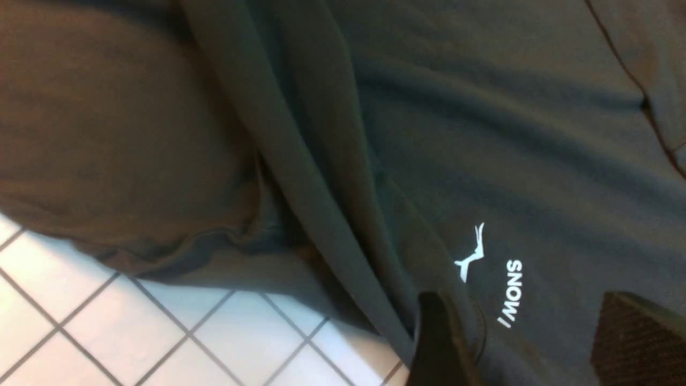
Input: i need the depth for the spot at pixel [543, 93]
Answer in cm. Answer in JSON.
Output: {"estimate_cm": 32.4}
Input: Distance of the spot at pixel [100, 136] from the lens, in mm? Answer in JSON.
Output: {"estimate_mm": 263}
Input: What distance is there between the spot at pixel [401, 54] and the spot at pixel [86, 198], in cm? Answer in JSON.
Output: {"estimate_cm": 19.9}
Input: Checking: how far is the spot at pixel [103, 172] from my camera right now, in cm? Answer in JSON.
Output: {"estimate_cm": 26.1}
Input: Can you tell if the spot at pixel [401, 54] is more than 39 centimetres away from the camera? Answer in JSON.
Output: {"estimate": false}
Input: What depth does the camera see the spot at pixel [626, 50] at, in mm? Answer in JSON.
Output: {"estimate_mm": 339}
